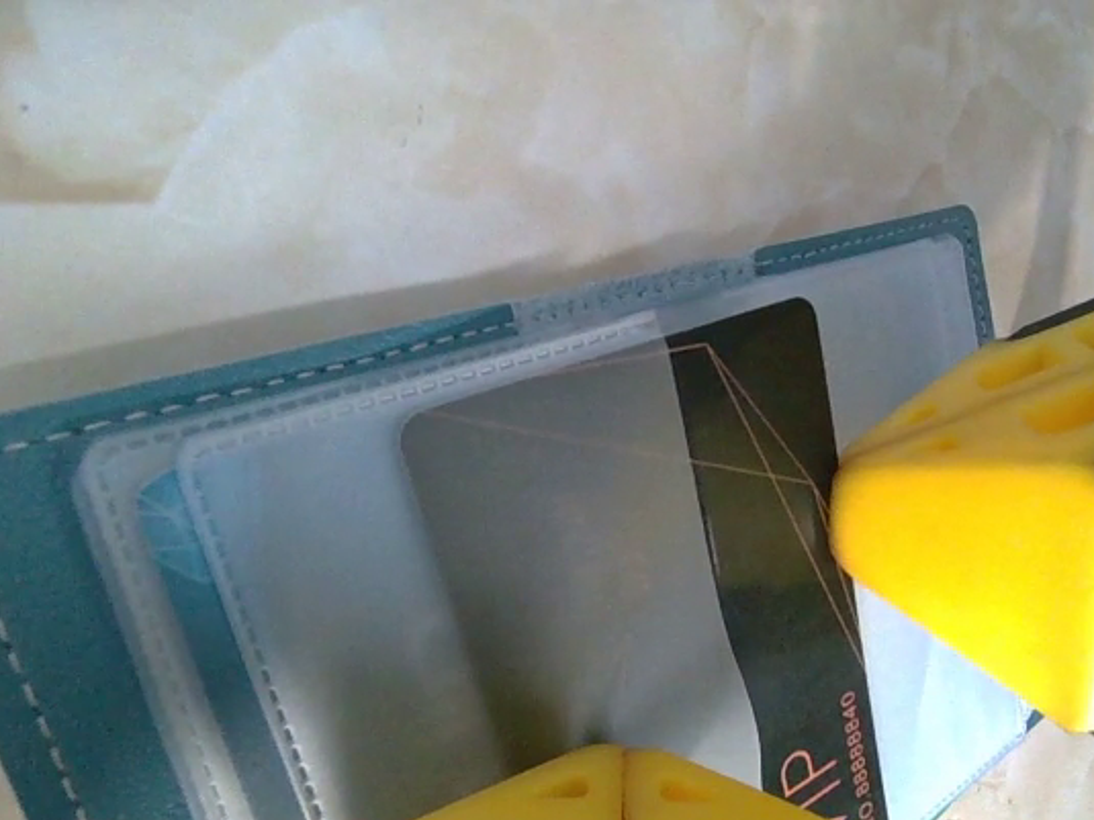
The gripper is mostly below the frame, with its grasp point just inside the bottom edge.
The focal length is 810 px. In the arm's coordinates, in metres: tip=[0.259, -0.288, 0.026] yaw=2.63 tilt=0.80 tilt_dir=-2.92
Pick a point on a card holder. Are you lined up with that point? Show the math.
Card holder: at (27, 614)
Spot straight below the gripper: (564, 765)
Gap right in the picture ≈ -0.057 m
Gap up in the picture ≈ 0.022 m
Picture right, in the arm's axes = (cos(yaw), sin(yaw)) = (cos(2.63), sin(2.63)) = (-0.872, 0.490)
Picture up, in the arm's axes = (-sin(yaw), cos(yaw)) = (-0.490, -0.872)
Move = gap right × picture right + gap up × picture up = -0.057 × (-0.872, 0.490) + 0.022 × (-0.490, -0.872) = (0.039, -0.047) m
Target = tip + move = (0.259, -0.288) + (0.039, -0.047) = (0.298, -0.335) m
Distance to move = √(0.039² + (-0.047)²) = 0.061 m
Lined up (within 0.02 m)? 0.061 ≥ 0.02, so no
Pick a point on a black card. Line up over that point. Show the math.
Black card: at (763, 450)
Spot straight below the gripper: (564, 765)
Gap right in the picture ≈ 0.025 m
Gap up in the picture ≈ 0.041 m
Picture right, in the arm's axes = (cos(yaw), sin(yaw)) = (cos(2.63), sin(2.63)) = (-0.872, 0.490)
Picture up, in the arm's axes = (-sin(yaw), cos(yaw)) = (-0.490, -0.872)
Move = gap right × picture right + gap up × picture up = 0.025 × (-0.872, 0.490) + 0.041 × (-0.490, -0.872) = (-0.042, -0.024) m
Target = tip + move = (0.259, -0.288) + (-0.042, -0.024) = (0.217, -0.312) m
Distance to move = √((-0.042)² + (-0.024)²) = 0.048 m
Lined up before moving (within 0.02 m)? 0.048 ≥ 0.02, so no
